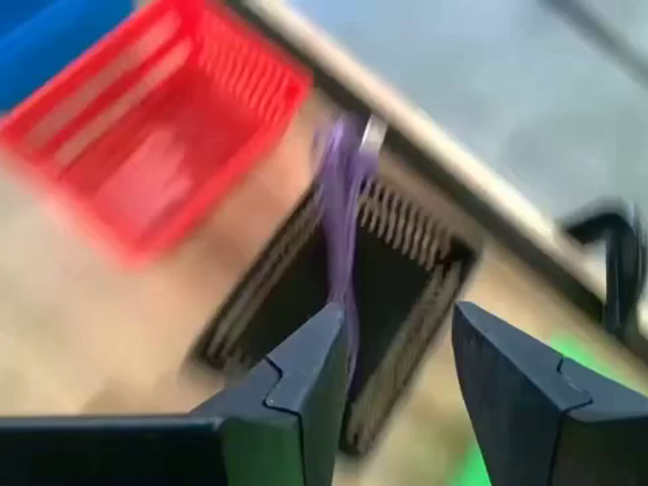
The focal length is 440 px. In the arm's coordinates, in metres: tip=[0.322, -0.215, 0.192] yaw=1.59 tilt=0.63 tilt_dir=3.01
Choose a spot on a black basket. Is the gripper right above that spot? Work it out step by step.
Black basket: pixel (415, 258)
Going straight down, the gripper lands at: (349, 344)
Error right in the picture: about 0.042 m
Error up in the picture: about 0.056 m
Picture right, in the arm's axes = (cos(yaw), sin(yaw)) = (cos(1.59), sin(1.59)) = (-0.019, 1.000)
Picture up, in the arm's axes = (-sin(yaw), cos(yaw)) = (-1.000, -0.019)
Move = error right * picture right + error up * picture up = 0.042 * (-0.019, 1.000) + 0.056 * (-1.000, -0.019) = (-0.057, 0.041) m
New position = tip + move = (0.322, -0.215) + (-0.057, 0.041) = (0.265, -0.174) m
Length of the move = sqrt((-0.057)^2 + 0.041^2) = 0.070 m
Lined up (within 0.02 m)? 0.070 >= 0.02, so no
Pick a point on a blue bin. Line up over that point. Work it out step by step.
Blue bin: pixel (0, 45)
Going straight down, the gripper lands at: (349, 344)
Error right in the picture: about -0.211 m
Error up in the picture: about 0.164 m
Picture right, in the arm's axes = (cos(yaw), sin(yaw)) = (cos(1.59), sin(1.59)) = (-0.019, 1.000)
Picture up, in the arm's axes = (-sin(yaw), cos(yaw)) = (-1.000, -0.019)
Move = error right * picture right + error up * picture up = -0.211 * (-0.019, 1.000) + 0.164 * (-1.000, -0.019) = (-0.160, -0.214) m
New position = tip + move = (0.322, -0.215) + (-0.160, -0.214) = (0.162, -0.429) m
Length of the move = sqrt((-0.160)^2 + (-0.214)^2) = 0.267 m
Lined up before the move (within 0.02 m)? 0.267 >= 0.02, so no
